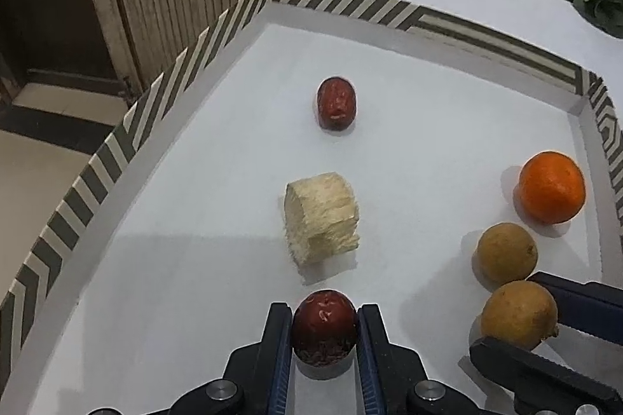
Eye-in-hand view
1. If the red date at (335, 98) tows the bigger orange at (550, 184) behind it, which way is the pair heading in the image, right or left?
Left.
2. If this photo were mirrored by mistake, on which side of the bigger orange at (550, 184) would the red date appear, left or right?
Right.
